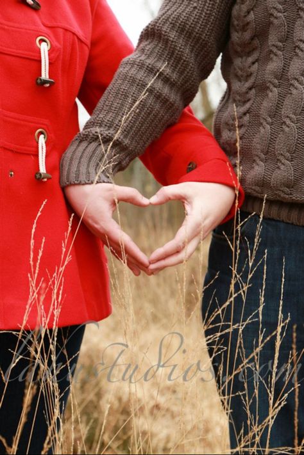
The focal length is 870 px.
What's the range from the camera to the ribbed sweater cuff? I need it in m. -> roughly 1.42 metres
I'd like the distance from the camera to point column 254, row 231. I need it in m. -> roughly 1.46 metres
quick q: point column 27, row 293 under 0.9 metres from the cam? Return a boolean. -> false
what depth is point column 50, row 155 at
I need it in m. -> roughly 1.42 metres
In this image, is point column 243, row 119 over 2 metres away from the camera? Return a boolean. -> false
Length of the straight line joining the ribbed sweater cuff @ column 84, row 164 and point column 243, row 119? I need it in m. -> roughly 0.28 metres
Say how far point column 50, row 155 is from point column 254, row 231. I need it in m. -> roughly 0.36 metres
